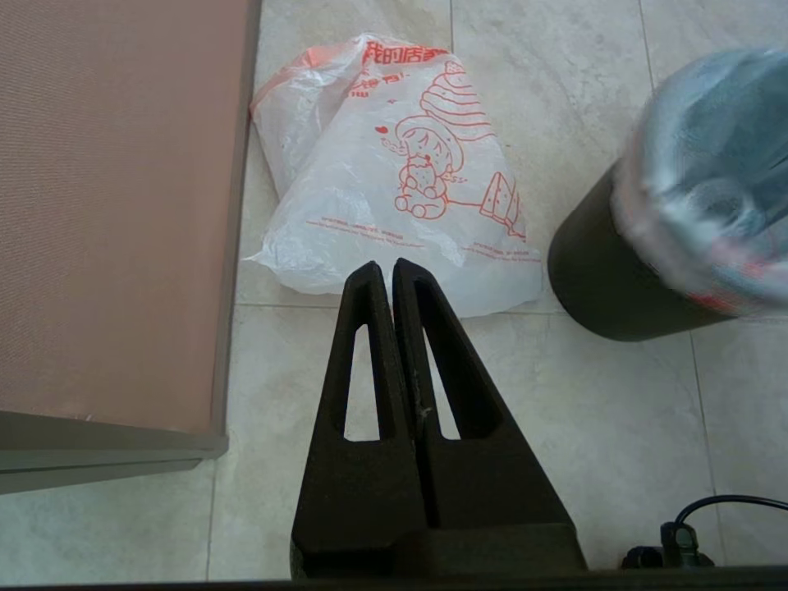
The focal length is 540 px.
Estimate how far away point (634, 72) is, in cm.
85.9
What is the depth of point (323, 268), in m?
0.530
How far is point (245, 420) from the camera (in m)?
0.662
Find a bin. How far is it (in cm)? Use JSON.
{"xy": [607, 280], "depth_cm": 59.1}
